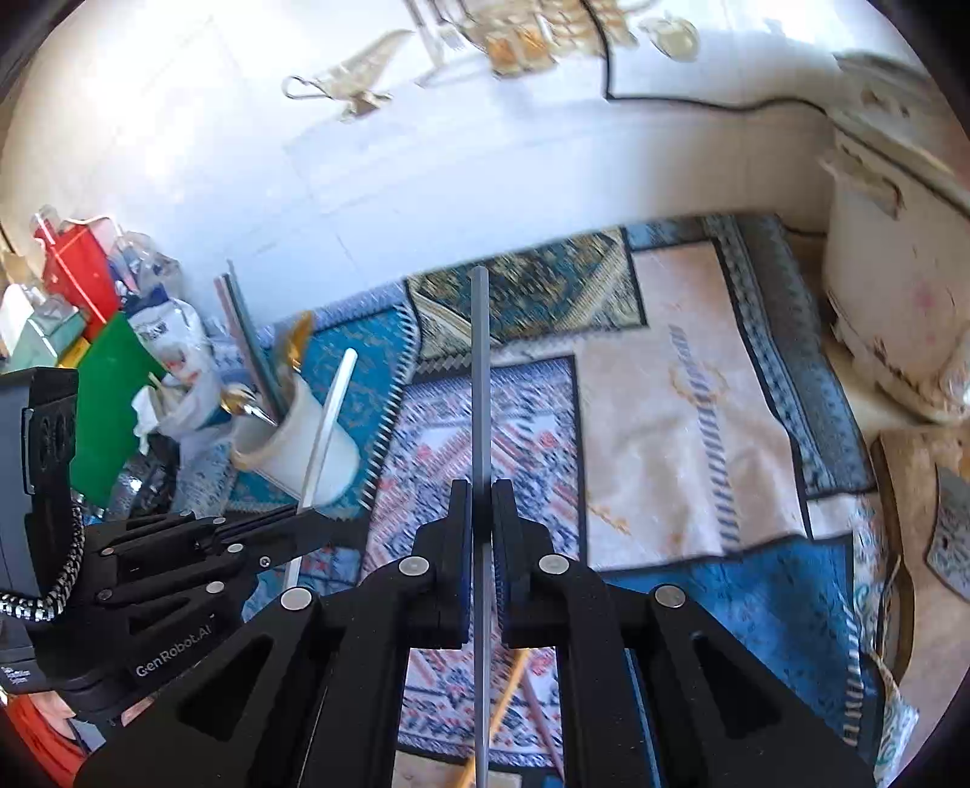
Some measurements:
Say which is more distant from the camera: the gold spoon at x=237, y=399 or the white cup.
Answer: the gold spoon
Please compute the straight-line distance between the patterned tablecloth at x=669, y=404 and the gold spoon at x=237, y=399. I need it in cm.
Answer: 37.9 cm
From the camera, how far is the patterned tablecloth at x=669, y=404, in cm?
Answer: 26.2 cm
